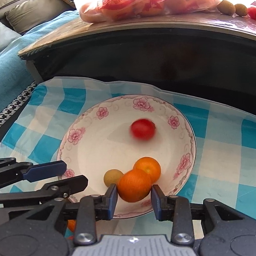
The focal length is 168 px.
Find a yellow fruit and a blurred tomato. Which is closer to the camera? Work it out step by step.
Yellow fruit: pixel (112, 176), depth: about 19.4 cm
Blurred tomato: pixel (143, 129), depth: about 21.9 cm
Depths: 19.4 < 21.9
Closer: yellow fruit
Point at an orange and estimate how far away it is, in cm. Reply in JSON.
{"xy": [135, 188], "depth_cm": 13.2}
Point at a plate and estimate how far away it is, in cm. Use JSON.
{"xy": [91, 128], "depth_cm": 25.9}
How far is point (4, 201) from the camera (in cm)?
9.7
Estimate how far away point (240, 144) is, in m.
0.20
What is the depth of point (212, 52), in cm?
16.1
